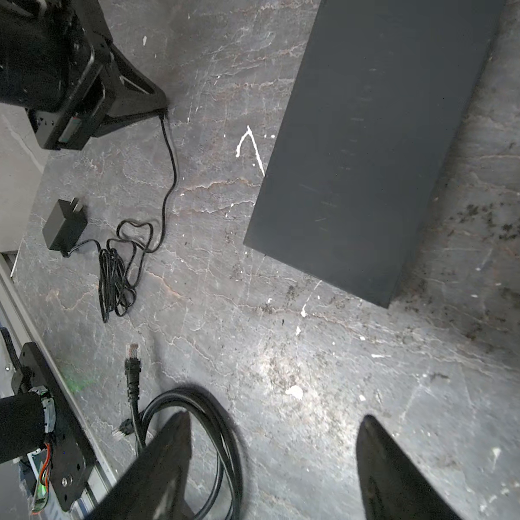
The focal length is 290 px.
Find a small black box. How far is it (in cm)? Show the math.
Pixel: (64, 226)
Edge pixels: (52, 249), (78, 200)
Apparent span = √((78 - 52)² + (249 - 200)²) = 55 px
Actual span ≈ 6.5 cm
Depth = focal length × actual span / apparent span = 290 × 6.5 / 55 = 34.3 cm
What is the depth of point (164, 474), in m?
0.073
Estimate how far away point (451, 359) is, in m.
0.156
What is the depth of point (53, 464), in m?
0.331
